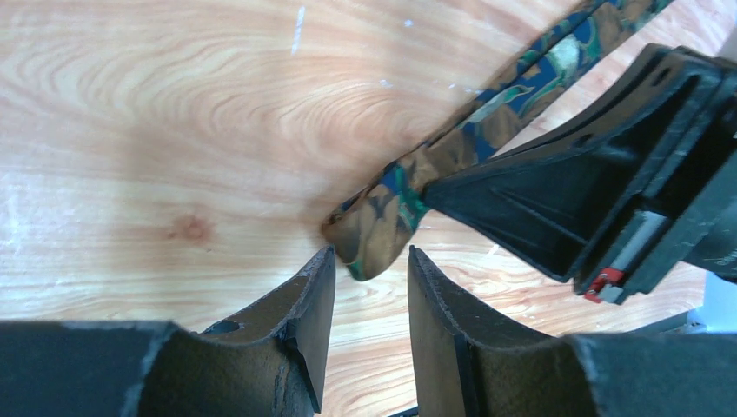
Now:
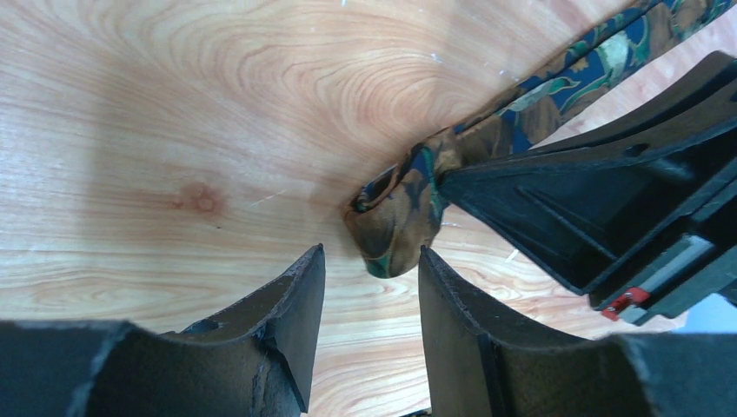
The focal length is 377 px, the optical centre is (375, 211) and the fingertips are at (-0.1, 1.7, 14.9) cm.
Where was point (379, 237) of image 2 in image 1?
[349, 245]
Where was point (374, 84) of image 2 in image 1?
[331, 114]
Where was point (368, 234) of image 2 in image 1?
[338, 243]
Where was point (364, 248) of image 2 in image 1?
[340, 255]
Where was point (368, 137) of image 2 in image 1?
[334, 159]
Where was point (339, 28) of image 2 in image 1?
[292, 72]
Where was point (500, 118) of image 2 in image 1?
[460, 131]
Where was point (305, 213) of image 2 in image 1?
[284, 231]
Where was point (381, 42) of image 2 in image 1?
[332, 77]
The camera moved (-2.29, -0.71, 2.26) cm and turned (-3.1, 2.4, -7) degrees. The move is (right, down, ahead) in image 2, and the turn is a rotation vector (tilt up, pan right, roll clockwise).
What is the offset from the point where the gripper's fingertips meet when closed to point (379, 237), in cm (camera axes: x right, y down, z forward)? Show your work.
In image 1: (349, 245)
Lens distortion: small
With the camera's turn undone = (349, 245) rotated by (3.1, -2.4, 7) degrees = (331, 220)
Shift in x = 331 - 379 = -48 px
Pixels from centre = 331 - 375 = -44 px
Depth = (focal length · move right - pixels from centre · move ahead) / shift = (377 · (-2.29) - (-44) · 2.26) / (-48) = (-863.33 - (-99.44)) / (-48) = -763.89 / (-48) = 15.9 cm
Right of the camera = (x - centre x) · depth / focal length = (379 - 375) · 15.9 / 377 = 0.2 cm
Down from the camera = (y - centre y) · depth / focal length = (237 - 211) · 15.9 / 377 = 1.1 cm
Offset = (right, down, depth) - fingertips = (0.2, 1.1, 15.9) - (-0.1, 1.7, 14.9) = (0.3, -0.6, 1.0) cm
Would closing now pinch that exact spot? maybe
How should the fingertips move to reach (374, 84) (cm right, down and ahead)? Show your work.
In image 1: (331, 114)
Lens distortion: small
With the camera's turn undone = (331, 114) rotated by (3.1, -2.4, 7) degrees = (328, 86)
Shift in x = 328 - 374 = -46 px
Pixels from centre = 328 - 375 = -47 px
Depth = (focal length · move right - pixels from centre · move ahead) / shift = (377 · (-2.29) - (-47) · 2.26) / (-46) = (-863.33 - (-106.22)) / (-46) = -757.11 / (-46) = 16.5 cm
Right of the camera = (x - centre x) · depth / focal length = (374 - 375) · 16.5 / 377 = 0.0 cm
Down from the camera = (y - centre y) · depth / focal length = (84 - 211) · 16.5 / 377 = -5.6 cm
Offset = (right, down, depth) - fingertips = (0.0, -5.6, 16.5) - (-0.1, 1.7, 14.9) = (0.1, -7.3, 1.6) cm
Would closing now pinch that exact spot? no
